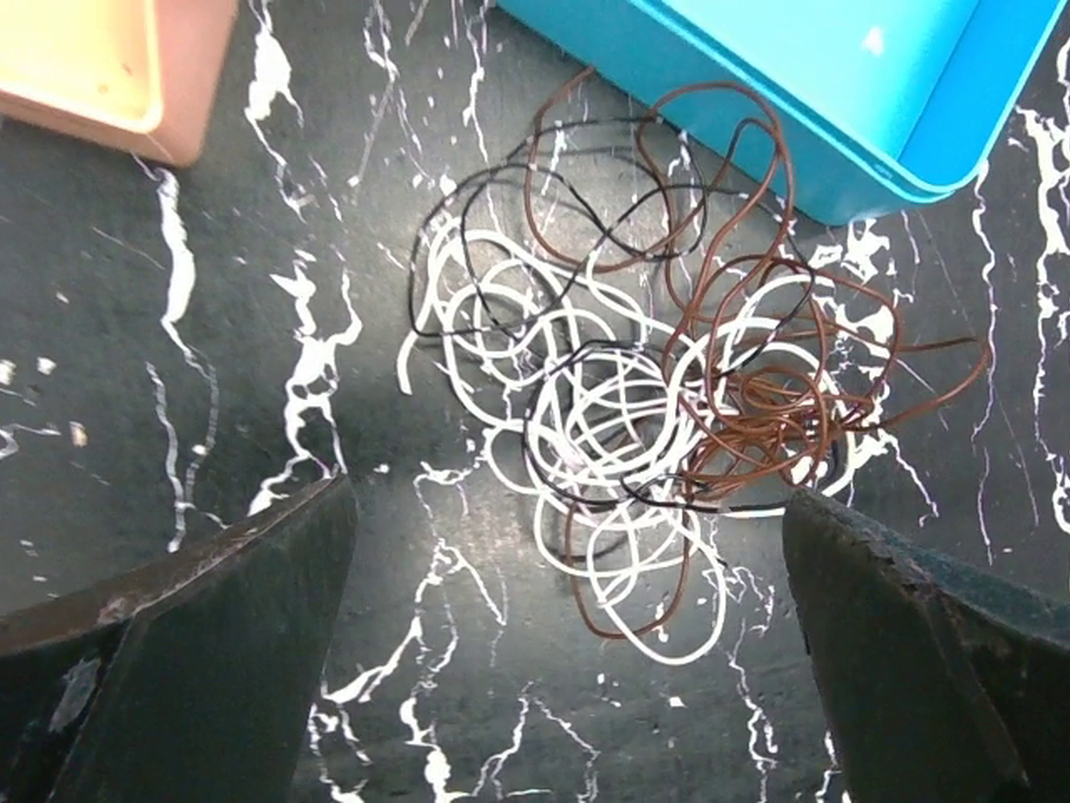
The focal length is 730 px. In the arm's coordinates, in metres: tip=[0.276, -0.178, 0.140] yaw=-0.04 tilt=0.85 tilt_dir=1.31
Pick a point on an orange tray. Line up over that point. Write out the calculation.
Orange tray: at (94, 67)
Where the gripper would land: (488, 439)
Error right in the picture ≈ -0.125 m
Error up in the picture ≈ 0.119 m
Picture right, in the arm's axes = (cos(yaw), sin(yaw)) = (cos(-0.04), sin(-0.04)) = (0.999, -0.040)
Picture up, in the arm's axes = (-sin(yaw), cos(yaw)) = (0.040, 0.999)
Move = error right * picture right + error up * picture up = -0.125 * (0.999, -0.040) + 0.119 * (0.040, 0.999) = (-0.120, 0.124) m
New position = tip + move = (0.276, -0.178) + (-0.120, 0.124) = (0.156, -0.054) m
Length of the move = sqrt((-0.120)^2 + 0.124^2) = 0.173 m
Lined up before moving (within 0.02 m)? 0.173 >= 0.02, so no
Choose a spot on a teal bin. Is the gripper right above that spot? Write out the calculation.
Teal bin: at (891, 76)
Where the gripper would land: (488, 439)
Error right in the picture ≈ 0.162 m
Error up in the picture ≈ 0.146 m
Picture right, in the arm's axes = (cos(yaw), sin(yaw)) = (cos(-0.04), sin(-0.04)) = (0.999, -0.040)
Picture up, in the arm's axes = (-sin(yaw), cos(yaw)) = (0.040, 0.999)
Move = error right * picture right + error up * picture up = 0.162 * (0.999, -0.040) + 0.146 * (0.040, 0.999) = (0.168, 0.139) m
New position = tip + move = (0.276, -0.178) + (0.168, 0.139) = (0.444, -0.039) m
Length of the move = sqrt(0.168^2 + 0.139^2) = 0.218 m
Lined up (within 0.02 m)? 0.218 >= 0.02, so no
